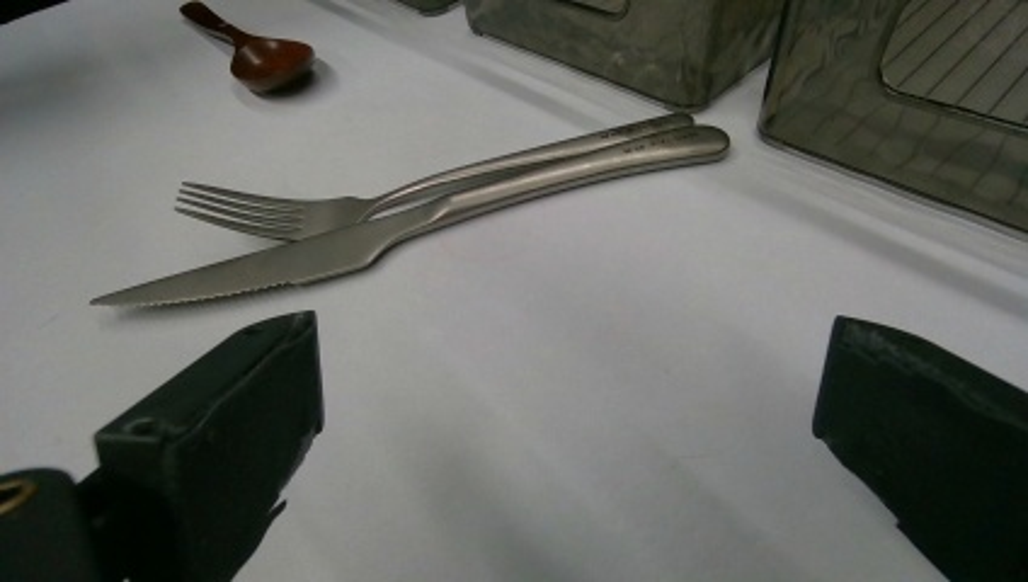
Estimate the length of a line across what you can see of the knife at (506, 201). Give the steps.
True size ≈ 20.8 cm
Opposite edges: (155, 305), (727, 137)
Size in pixels = √((727 - 155)² + (305 - 137)²) = 596 px
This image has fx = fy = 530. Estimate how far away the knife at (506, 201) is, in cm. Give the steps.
Distance from the camera = focal length · true size / size in pixels = 530 · 20.8 / 596 = 18.5 cm
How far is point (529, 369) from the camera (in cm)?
14.6
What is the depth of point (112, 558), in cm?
5.4
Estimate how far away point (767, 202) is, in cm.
17.3
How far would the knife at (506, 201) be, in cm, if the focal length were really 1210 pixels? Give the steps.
Distance from the camera = focal length · true size / size in pixels = 1210 · 20.8 / 596 = 42.2 cm
